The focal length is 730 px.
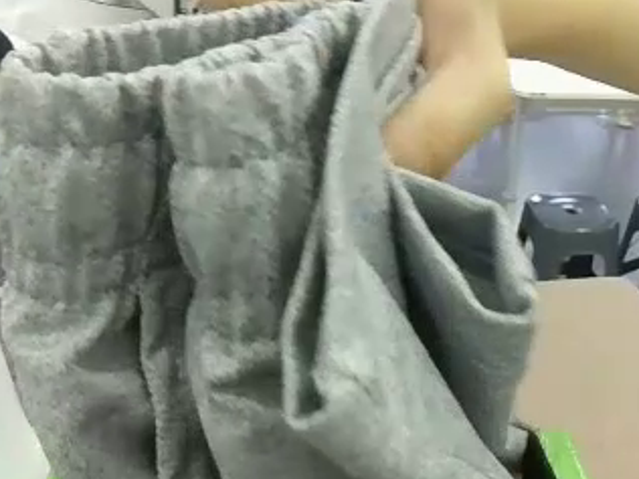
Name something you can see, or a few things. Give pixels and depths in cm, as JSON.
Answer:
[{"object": "fabric", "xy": [261, 342], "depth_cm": 9.1}]

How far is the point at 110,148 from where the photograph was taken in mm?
92

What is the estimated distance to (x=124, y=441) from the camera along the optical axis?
0.100m

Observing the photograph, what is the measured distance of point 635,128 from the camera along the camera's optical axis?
12.687 ft

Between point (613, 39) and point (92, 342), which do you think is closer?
point (92, 342)

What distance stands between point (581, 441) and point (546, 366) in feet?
0.412

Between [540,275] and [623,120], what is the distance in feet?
7.165

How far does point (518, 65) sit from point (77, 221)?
1.989 metres

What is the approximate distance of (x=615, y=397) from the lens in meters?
0.745

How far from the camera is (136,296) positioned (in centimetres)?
9.8

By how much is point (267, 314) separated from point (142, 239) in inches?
0.82

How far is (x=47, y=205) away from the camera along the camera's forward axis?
0.092 m

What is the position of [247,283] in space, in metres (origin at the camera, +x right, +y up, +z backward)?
(-0.009, -0.005, -0.090)

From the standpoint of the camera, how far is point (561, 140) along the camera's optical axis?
3.828 m

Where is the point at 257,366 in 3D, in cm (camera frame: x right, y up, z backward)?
(-0.8, -1.6, -9.0)

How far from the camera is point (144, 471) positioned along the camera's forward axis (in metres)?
0.102
